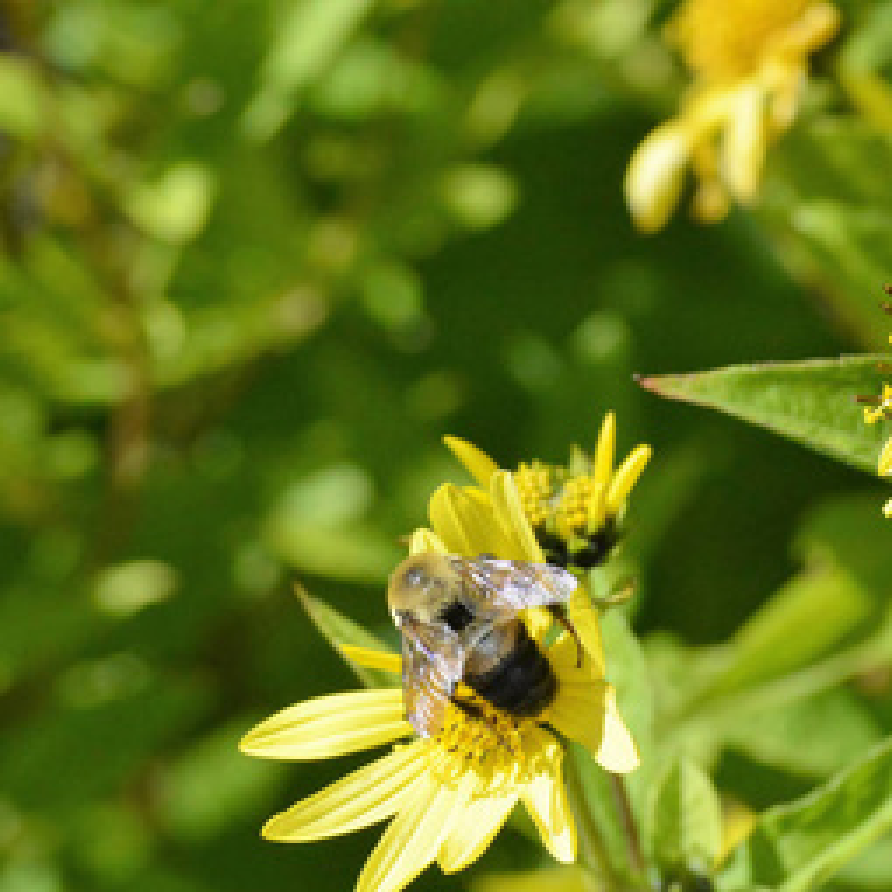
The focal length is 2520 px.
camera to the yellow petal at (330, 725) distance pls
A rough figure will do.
18 centimeters
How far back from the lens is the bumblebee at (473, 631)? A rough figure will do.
18 centimeters
